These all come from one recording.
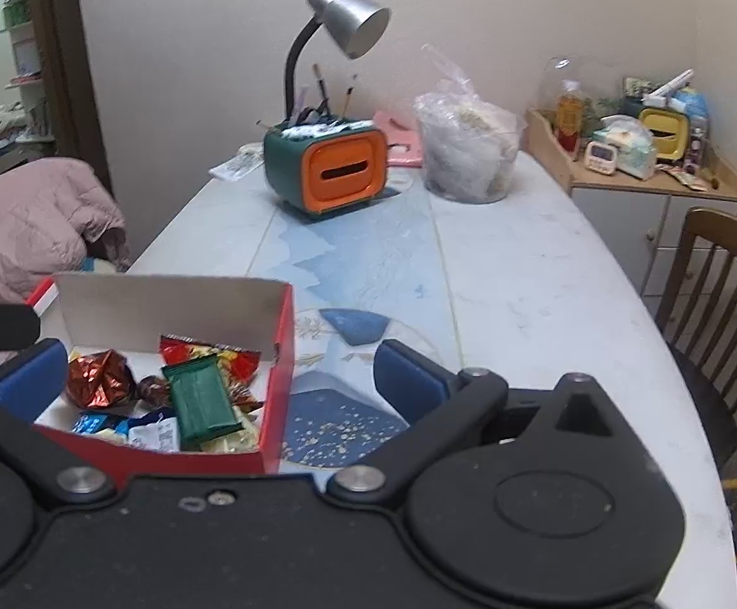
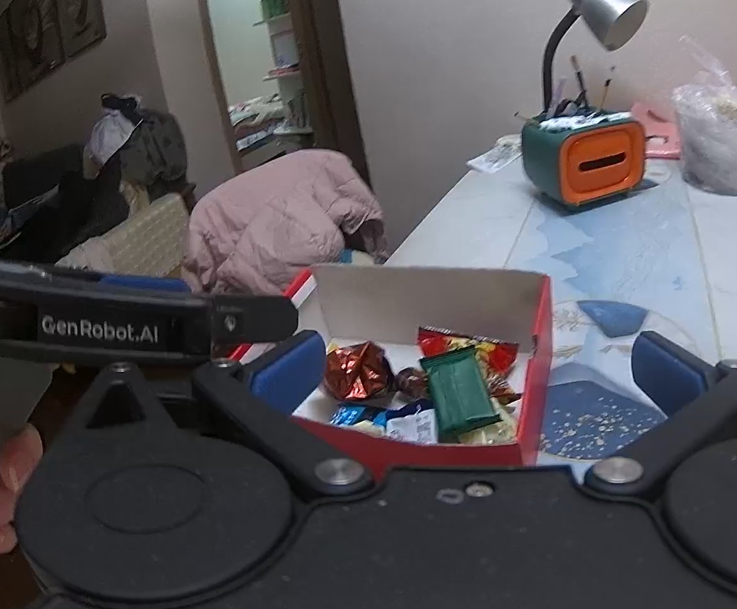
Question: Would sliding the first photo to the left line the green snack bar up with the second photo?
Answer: no

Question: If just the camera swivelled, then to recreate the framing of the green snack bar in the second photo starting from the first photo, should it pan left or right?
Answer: left

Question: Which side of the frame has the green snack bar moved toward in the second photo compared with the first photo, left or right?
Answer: right

